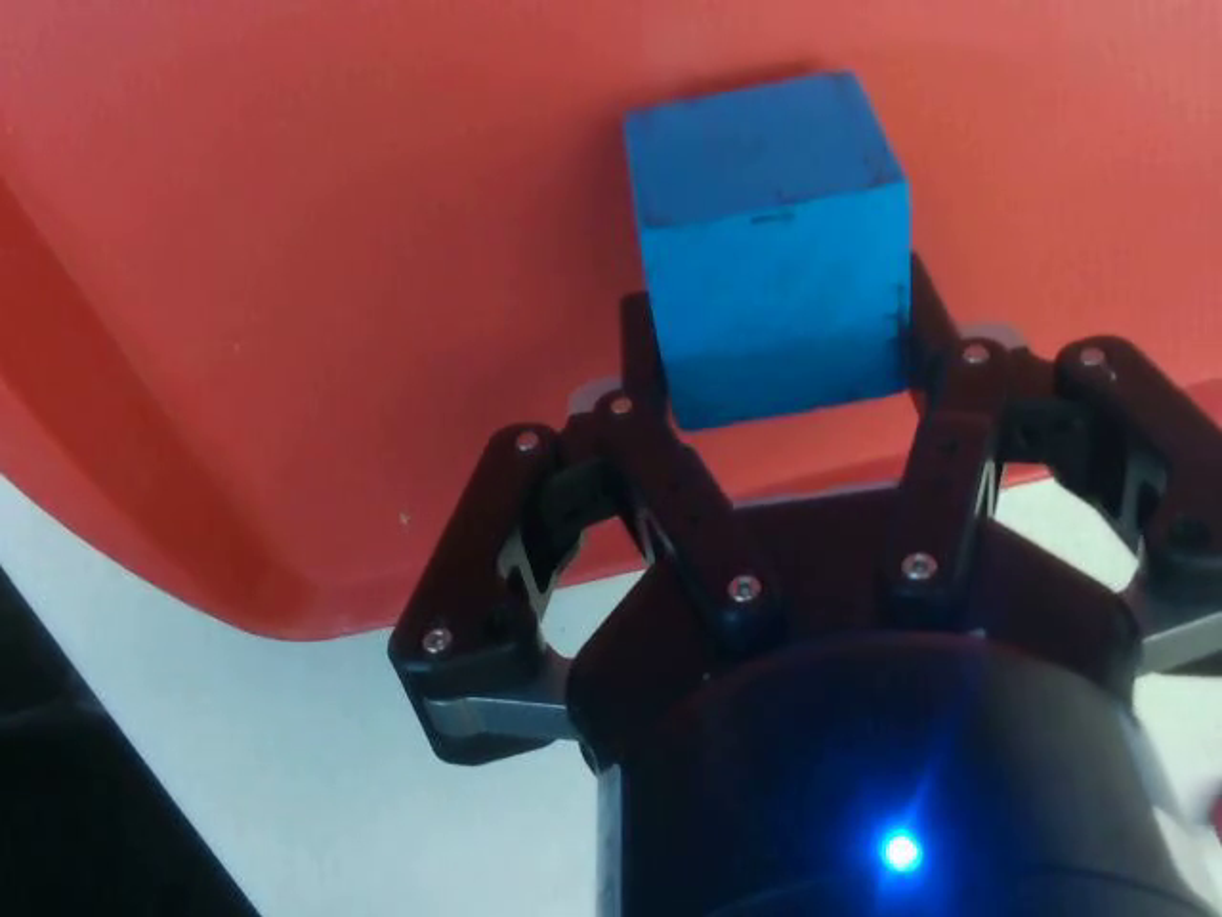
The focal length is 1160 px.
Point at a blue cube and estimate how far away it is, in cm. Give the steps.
Pixel: (764, 237)
Edges: (645, 274), (909, 224)
Apparent span = sqrt((909 - 645)^2 + (274 - 224)^2) = 269 px
Actual span ≈ 4.5 cm
Depth = focal length * actual span / apparent span = 1160 * 4.5 / 269 = 19.4 cm
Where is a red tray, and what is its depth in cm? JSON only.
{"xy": [287, 289], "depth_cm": 30.0}
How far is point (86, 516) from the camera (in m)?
0.315
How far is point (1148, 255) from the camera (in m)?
0.286
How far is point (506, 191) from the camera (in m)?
0.281
